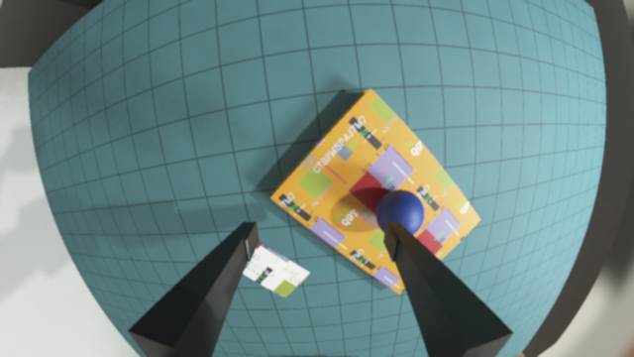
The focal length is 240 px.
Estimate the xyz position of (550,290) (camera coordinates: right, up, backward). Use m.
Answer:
(0.538, -0.257, -0.309)

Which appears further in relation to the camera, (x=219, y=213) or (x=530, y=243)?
(x=530, y=243)

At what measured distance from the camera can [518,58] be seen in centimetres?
18.4

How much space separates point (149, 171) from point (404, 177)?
272 mm

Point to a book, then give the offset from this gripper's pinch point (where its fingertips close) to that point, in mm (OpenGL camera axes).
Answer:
(361, 179), offset (36, 35, -51)

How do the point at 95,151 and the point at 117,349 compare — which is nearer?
the point at 95,151

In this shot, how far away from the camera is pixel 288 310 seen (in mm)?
280

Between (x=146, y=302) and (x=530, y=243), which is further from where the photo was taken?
(x=146, y=302)

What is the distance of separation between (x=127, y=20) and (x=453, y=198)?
41.7 cm

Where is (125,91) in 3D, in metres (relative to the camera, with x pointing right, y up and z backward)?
(-0.218, 0.099, -0.194)

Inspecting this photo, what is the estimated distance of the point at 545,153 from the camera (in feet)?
0.715

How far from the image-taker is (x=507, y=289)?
0.289 metres

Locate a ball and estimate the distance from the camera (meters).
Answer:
(400, 210), 0.174 meters

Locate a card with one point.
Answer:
(274, 271)

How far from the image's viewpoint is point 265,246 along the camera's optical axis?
0.248 meters

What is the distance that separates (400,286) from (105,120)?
41.1cm

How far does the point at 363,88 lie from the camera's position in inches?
7.94

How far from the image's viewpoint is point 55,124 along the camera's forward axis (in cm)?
19.7

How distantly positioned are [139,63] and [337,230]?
10.98 inches

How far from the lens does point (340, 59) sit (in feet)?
0.636
